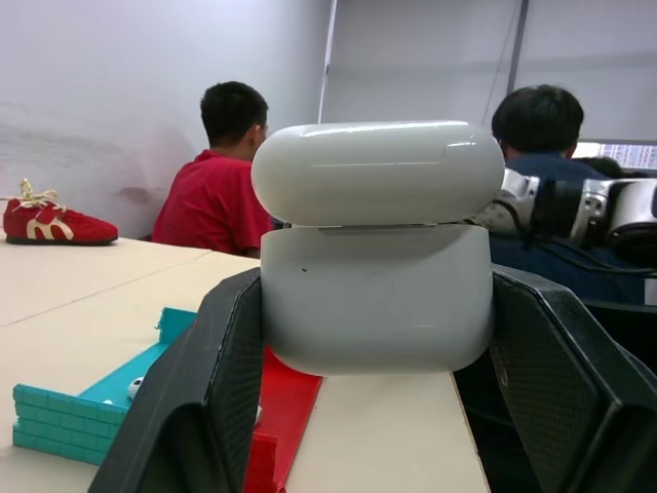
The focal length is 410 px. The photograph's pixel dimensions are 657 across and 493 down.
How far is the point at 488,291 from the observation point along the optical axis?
0.086 m

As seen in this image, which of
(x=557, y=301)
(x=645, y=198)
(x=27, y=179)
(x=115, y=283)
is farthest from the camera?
(x=27, y=179)

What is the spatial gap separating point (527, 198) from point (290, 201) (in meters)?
0.349

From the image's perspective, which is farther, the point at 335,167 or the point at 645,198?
the point at 645,198

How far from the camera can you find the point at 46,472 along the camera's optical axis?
0.651ft

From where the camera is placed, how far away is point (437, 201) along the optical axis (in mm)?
79

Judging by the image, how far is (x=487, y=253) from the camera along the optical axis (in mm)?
87

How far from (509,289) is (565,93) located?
0.986 m

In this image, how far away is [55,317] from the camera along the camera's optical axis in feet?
1.257

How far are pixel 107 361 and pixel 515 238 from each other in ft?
1.249

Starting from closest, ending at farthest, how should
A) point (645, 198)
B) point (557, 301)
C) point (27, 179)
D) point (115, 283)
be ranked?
point (557, 301), point (645, 198), point (115, 283), point (27, 179)

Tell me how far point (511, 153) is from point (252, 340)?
941 mm

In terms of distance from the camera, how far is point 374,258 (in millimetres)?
85

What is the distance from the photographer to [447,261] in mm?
83

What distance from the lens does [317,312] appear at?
85 mm

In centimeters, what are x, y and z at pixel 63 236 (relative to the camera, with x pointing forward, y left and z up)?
(71.0, 46.8, 2.0)

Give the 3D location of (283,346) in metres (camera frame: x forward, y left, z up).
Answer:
(0.088, 0.009, -0.021)

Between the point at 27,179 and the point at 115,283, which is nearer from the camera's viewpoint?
the point at 115,283

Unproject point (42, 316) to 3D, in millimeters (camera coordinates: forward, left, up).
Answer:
(381, 271, -66)

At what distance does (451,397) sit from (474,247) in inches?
11.64

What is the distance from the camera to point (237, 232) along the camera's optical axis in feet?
3.223
